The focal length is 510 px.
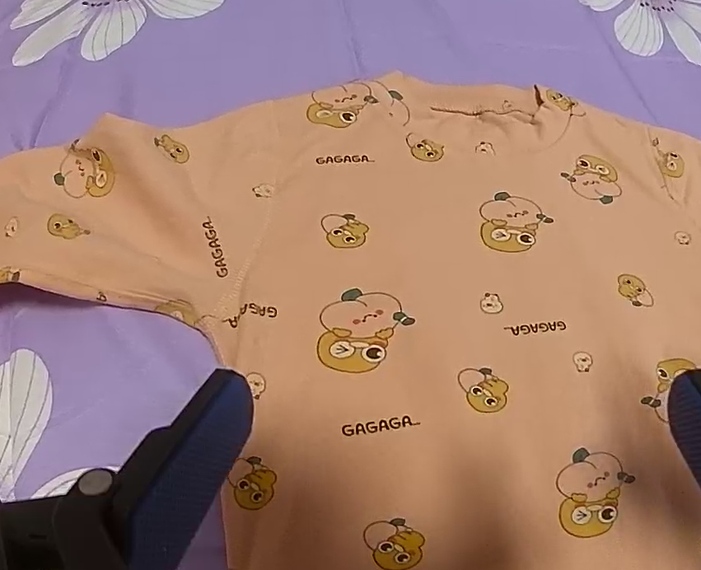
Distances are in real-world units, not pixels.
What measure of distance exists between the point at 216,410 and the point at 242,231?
17.1cm

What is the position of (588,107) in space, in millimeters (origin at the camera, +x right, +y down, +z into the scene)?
(179, -136, 339)

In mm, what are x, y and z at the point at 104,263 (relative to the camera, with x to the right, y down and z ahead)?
(-125, -8, 232)

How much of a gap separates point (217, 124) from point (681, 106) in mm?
398

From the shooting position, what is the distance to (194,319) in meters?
0.240

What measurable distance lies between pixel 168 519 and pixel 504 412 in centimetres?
18.0

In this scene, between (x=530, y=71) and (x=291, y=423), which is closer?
(x=291, y=423)

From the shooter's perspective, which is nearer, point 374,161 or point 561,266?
point 561,266

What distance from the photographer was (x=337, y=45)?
0.362 m

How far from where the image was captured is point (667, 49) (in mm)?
406

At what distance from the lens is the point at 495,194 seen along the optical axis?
0.965 feet

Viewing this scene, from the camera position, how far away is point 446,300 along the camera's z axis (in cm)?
25.6

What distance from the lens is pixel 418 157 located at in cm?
30.6

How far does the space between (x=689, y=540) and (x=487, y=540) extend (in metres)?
0.110

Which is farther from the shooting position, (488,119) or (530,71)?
(530,71)

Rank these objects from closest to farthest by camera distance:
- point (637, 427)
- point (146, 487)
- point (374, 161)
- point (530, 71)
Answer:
point (146, 487) → point (637, 427) → point (374, 161) → point (530, 71)

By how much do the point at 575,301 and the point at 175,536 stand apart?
23.9 centimetres

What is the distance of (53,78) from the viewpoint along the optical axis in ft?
1.058

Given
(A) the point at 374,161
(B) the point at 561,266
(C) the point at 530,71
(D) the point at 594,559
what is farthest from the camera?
(C) the point at 530,71

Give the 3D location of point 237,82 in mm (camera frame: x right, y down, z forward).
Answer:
(-85, -138, 332)

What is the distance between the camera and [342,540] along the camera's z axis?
19.6 cm

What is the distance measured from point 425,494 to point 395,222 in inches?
5.75

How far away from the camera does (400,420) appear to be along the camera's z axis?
0.224 m
